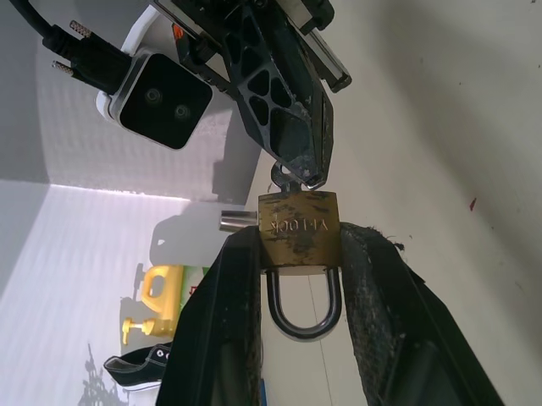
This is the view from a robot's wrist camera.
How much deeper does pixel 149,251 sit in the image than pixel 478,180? Behind pixel 478,180, at a greater camera distance, sits pixel 149,251, by 58.0 centimetres.
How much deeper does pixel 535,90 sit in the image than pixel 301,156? Behind pixel 301,156, at a greater camera distance, sits pixel 535,90, by 2.9 centimetres.
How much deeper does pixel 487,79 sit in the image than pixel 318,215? Behind pixel 318,215, at a greater camera distance, sits pixel 487,79, by 5.9 centimetres.
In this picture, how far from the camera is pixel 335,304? The estimated depth of pixel 335,304 from the camera is 9.8 centimetres.
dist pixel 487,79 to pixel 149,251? The 3D distance between pixel 487,79 and pixel 149,251 comes to 70.7 centimetres.
